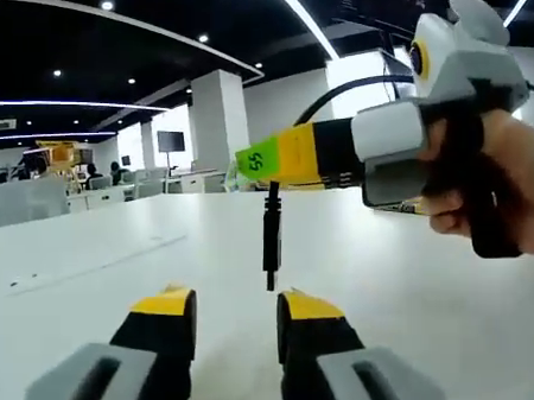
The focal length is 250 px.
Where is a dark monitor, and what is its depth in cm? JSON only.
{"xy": [169, 140], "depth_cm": 409.7}
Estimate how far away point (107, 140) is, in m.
6.12
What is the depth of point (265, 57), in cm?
437.3
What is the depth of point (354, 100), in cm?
412.5
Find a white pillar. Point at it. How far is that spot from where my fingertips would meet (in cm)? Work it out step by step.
Where the fingertips would meet: at (226, 267), depth ≈ 12.4 cm
White pillar: at (221, 134), depth ≈ 426.5 cm
Forward = object depth − fingertip depth = 426.5 − 12.4 = 414.1 cm
Right of the fingertips ≈ -16.3 cm
Down from the fingertips ≈ -66.6 cm
Distance = √(forward² + right² + down²) = √(414.1² + (-16.3)² + (-66.6)²) = 419.7 cm
